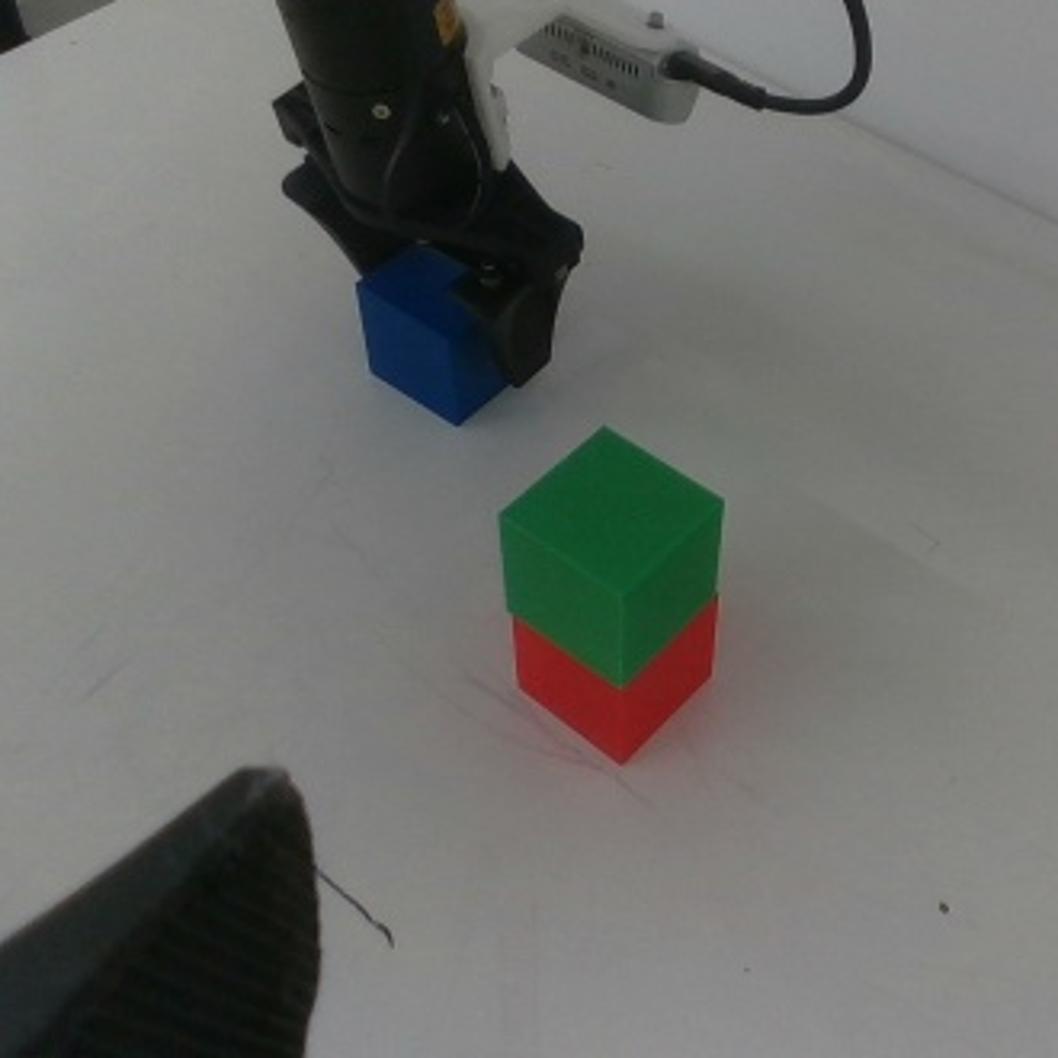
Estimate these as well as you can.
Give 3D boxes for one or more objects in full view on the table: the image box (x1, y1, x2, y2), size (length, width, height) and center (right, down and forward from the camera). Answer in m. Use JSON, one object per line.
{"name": "red cube", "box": [513, 596, 718, 763], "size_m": [0.068, 0.037, 0.038], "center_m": [0.031, 0.058, 0.501]}

